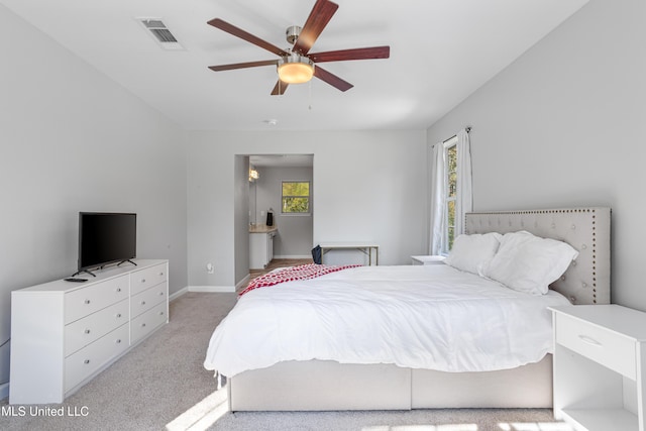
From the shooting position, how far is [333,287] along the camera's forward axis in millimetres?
2277

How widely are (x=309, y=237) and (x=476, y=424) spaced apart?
6.88 metres

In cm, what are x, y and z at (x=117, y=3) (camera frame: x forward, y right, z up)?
(204, -137, 142)

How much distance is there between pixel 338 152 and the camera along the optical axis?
16.9 ft

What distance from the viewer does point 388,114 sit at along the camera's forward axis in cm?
429

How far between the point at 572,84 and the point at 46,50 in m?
4.03

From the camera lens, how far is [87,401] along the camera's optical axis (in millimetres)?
2102

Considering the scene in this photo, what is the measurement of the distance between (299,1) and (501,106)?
218cm

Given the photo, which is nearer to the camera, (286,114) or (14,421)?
(14,421)

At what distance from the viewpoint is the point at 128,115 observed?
351cm

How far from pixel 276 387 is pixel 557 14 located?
3.18 meters

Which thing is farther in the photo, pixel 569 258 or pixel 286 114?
pixel 286 114

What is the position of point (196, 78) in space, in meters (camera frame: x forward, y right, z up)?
(3.14, -1.30, 1.41)

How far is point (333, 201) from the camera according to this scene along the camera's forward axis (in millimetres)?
5141

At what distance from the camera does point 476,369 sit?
6.11 feet

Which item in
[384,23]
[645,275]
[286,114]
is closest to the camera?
[645,275]

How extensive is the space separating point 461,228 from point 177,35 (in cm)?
351

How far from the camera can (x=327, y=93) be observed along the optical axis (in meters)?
3.54

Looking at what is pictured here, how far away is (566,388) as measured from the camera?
1811 mm

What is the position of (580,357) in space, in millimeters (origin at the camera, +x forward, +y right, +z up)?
(1796, 1517, -837)

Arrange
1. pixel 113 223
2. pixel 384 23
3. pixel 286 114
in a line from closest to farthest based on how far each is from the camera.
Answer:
pixel 384 23
pixel 113 223
pixel 286 114

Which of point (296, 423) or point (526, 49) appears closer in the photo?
point (296, 423)

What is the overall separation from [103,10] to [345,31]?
1.71 m
